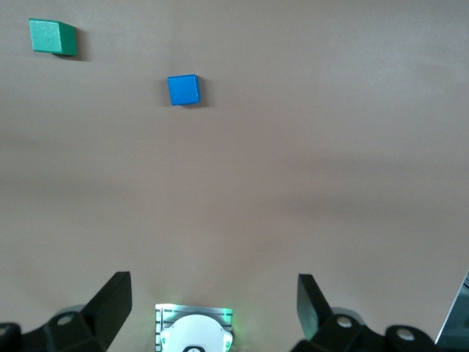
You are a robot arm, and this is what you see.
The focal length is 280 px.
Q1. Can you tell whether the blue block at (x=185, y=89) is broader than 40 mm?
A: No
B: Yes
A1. B

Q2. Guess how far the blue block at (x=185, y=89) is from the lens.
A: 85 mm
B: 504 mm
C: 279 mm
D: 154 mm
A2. B

